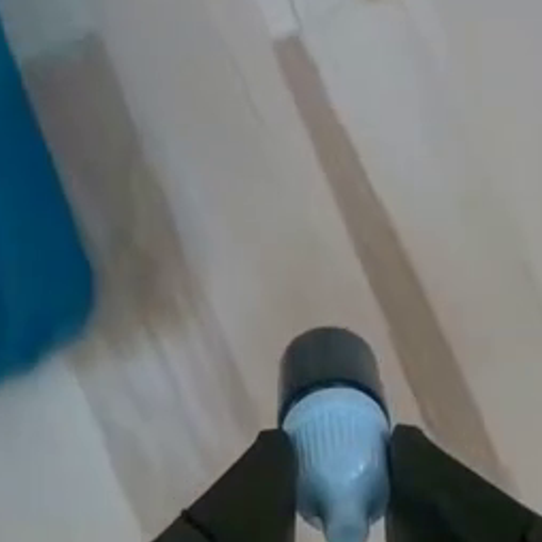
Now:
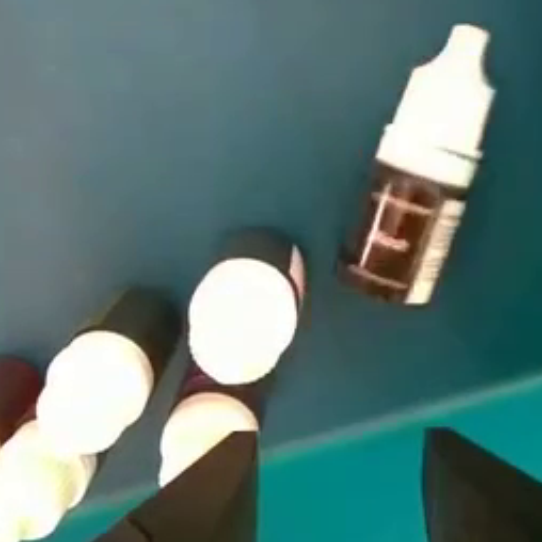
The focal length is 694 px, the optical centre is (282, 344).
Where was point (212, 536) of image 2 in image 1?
on the gripper
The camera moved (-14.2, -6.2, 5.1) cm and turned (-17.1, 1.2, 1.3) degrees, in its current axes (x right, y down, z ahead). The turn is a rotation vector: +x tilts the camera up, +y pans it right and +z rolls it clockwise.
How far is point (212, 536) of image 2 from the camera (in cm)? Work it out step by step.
In image 1: it moves with the camera, so can't triangulate
Depth ≈ 7.1 cm
